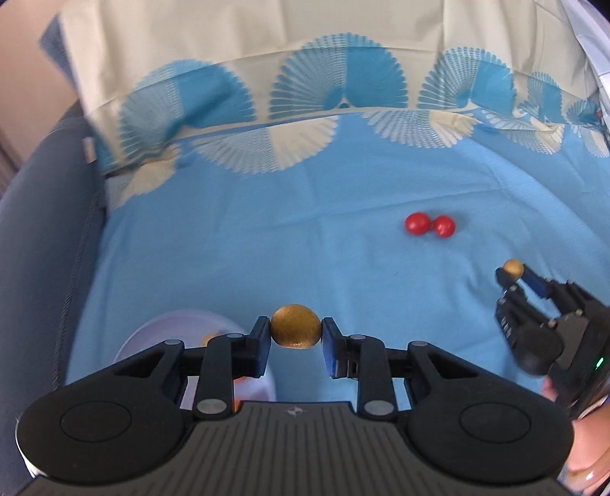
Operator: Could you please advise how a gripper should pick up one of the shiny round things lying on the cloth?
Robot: Gently, with a light squeeze
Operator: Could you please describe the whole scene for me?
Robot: A black two-fingered gripper holds a small round brownish item over a blue and cream cloth with fan-like patterns. Two shiny red round items lie together on the cloth, and a pale plate is partly hidden behind the gripper. On the right, a second black gripper holds another small brownish item, and a grey-blue padded surface is on the left.
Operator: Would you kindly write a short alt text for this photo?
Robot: A black gripper holds a small round golden-brown item above a blue cloth with a fan-like pattern.
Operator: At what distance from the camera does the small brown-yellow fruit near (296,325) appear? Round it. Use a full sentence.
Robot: The small brown-yellow fruit near (296,325) appears at a camera distance of 13 centimeters.
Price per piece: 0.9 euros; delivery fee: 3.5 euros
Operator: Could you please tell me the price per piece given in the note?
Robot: 0.9 euros
